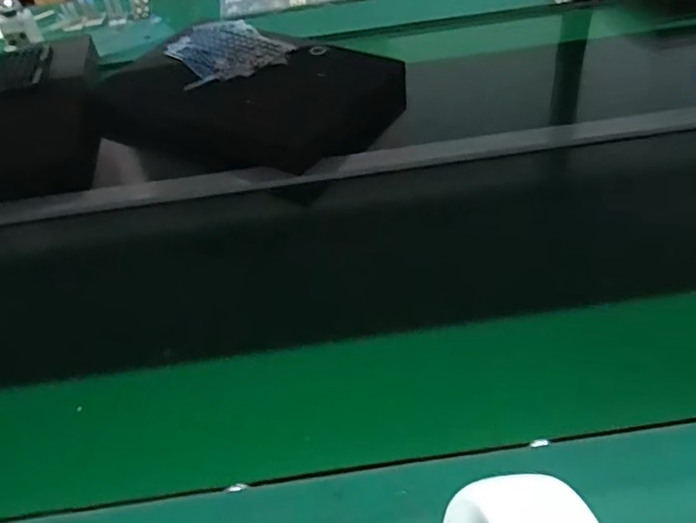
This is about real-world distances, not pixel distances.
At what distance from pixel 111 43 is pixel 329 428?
916mm

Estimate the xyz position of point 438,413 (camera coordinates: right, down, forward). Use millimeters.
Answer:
(110, 183, 704)

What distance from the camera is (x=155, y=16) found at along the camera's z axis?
4.492ft

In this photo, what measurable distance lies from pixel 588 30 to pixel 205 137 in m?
0.811

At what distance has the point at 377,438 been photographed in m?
0.692

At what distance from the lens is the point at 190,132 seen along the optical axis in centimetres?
96.6

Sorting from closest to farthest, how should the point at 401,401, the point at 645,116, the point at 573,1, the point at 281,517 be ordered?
the point at 281,517
the point at 401,401
the point at 645,116
the point at 573,1

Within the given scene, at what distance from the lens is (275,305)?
2.985 feet

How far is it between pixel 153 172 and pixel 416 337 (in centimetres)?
53.7

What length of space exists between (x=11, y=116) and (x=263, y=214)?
460 millimetres

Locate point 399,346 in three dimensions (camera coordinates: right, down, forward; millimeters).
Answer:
(61, 101, 696)

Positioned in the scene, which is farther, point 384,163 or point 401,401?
point 384,163

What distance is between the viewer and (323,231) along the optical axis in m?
0.938

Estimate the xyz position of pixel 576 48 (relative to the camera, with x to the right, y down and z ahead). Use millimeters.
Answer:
(477, -445, 1210)

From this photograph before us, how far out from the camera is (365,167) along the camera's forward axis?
2.842 feet

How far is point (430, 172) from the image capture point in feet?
3.132

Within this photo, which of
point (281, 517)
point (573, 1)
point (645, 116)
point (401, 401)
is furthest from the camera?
point (573, 1)

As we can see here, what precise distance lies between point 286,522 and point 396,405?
28.1 cm

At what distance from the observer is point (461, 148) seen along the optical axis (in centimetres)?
88.2

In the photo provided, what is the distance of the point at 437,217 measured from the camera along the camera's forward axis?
3.187ft

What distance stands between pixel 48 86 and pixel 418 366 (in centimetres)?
79.0

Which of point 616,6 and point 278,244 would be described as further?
point 616,6

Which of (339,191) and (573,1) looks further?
(573,1)
